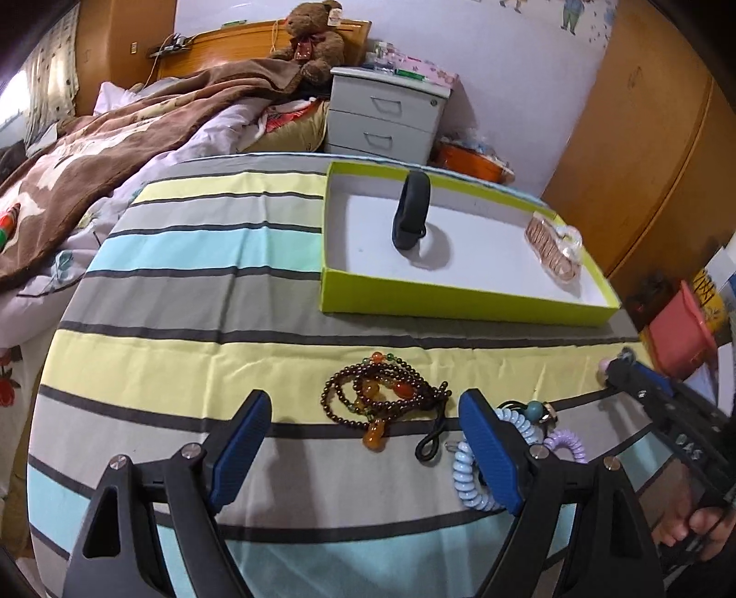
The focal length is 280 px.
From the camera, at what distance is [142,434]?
0.336 feet

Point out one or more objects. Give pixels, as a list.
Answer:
- pale blue coil hair tie (469,479)

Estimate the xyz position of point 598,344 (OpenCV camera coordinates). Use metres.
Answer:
(0.225, 0.027, 0.202)

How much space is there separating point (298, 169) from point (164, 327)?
0.723ft

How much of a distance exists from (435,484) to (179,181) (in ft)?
1.18

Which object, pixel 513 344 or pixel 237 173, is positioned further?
pixel 237 173

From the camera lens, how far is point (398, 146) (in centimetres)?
86.0

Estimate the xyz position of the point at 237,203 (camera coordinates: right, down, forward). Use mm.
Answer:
(-115, -102, 223)

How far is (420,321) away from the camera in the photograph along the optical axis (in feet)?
0.58

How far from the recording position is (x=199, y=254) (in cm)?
18.0

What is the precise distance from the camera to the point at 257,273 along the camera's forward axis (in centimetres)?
17.7

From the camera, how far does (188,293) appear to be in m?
0.16

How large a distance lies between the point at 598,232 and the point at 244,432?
1.01 meters

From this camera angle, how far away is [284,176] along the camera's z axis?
0.26 meters

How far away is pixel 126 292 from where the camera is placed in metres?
0.15

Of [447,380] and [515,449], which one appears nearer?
[515,449]

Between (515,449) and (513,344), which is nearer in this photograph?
(515,449)

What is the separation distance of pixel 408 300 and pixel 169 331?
0.14m
